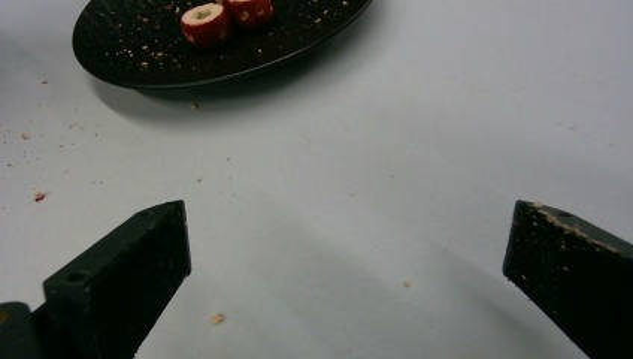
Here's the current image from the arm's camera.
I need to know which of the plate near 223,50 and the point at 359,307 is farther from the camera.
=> The plate near 223,50
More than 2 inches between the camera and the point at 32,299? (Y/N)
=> Y
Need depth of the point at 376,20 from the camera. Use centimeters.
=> 21.3 centimeters
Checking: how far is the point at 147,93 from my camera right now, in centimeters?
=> 20.1 centimeters
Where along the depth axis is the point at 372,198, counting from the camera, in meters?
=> 0.137 meters
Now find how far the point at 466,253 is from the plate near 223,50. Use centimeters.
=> 17.2 centimeters
